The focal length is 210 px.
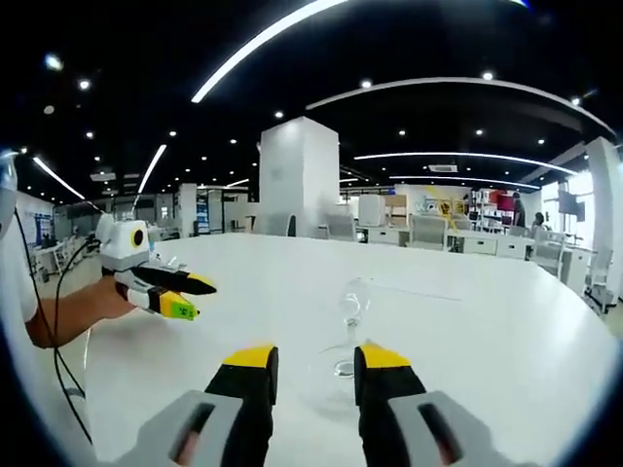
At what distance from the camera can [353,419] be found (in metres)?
0.14

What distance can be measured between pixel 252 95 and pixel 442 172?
534.3cm

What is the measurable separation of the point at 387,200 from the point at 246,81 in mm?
2700

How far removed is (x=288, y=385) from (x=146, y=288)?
210 millimetres

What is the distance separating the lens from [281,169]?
2.95 metres

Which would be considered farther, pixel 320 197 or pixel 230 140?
pixel 230 140

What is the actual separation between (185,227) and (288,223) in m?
5.51

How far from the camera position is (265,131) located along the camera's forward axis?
2964 millimetres

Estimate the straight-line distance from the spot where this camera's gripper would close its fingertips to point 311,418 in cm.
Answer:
10.3

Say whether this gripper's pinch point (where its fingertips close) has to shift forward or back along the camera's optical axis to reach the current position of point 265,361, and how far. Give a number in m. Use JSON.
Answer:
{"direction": "back", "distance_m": 0.039}

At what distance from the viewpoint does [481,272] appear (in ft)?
1.66

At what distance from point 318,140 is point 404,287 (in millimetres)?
3084

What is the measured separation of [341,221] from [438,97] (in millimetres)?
2559

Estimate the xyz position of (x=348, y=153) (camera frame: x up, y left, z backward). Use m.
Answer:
(2.473, -0.915, -4.898)

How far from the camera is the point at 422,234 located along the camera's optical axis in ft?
6.67

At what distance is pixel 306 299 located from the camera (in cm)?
41.7

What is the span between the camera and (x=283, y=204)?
120.23 inches

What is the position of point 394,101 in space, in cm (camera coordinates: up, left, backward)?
(236.4, -130.3, -250.7)

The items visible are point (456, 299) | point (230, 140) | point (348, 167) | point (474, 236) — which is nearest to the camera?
point (456, 299)

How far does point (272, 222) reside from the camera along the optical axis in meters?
1.89

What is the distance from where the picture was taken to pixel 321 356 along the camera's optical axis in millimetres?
238

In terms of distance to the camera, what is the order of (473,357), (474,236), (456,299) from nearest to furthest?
(473,357)
(456,299)
(474,236)

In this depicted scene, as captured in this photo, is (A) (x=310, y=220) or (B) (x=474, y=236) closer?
(B) (x=474, y=236)

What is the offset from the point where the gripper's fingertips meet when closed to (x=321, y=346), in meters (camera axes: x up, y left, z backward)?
(-0.079, 0.000, -0.131)

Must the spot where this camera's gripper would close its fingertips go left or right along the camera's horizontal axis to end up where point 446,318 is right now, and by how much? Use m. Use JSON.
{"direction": "right", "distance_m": 0.223}

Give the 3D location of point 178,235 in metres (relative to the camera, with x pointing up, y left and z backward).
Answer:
(0.395, 4.308, -5.553)
